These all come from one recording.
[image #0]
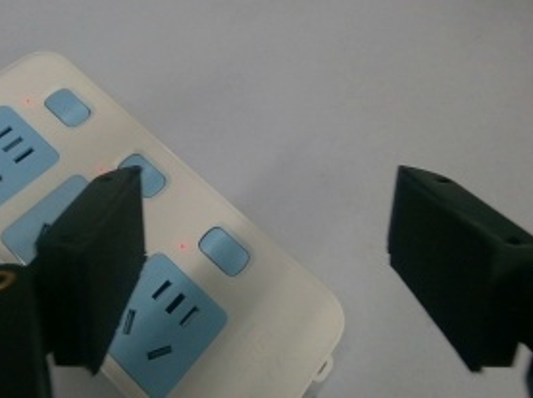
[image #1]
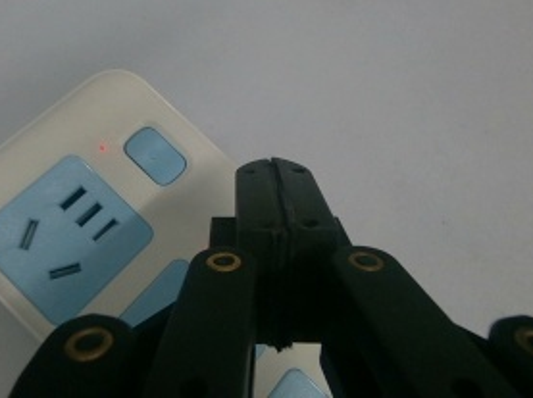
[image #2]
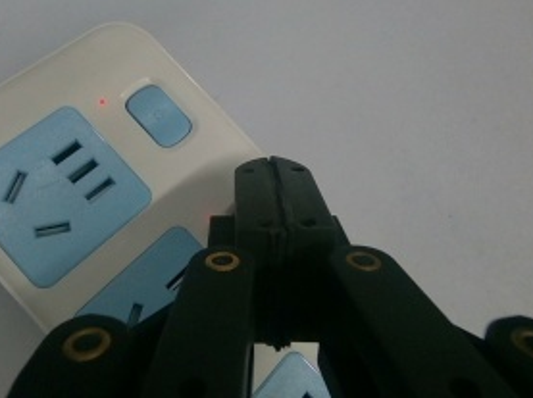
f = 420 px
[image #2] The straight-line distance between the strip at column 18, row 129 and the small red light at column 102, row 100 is 0.022 m.
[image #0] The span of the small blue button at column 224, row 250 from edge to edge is 0.012 m.
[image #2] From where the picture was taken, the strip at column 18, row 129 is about 0.103 m away.
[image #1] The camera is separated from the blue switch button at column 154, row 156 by 0.122 m.
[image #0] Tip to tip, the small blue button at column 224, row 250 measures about 0.019 m.
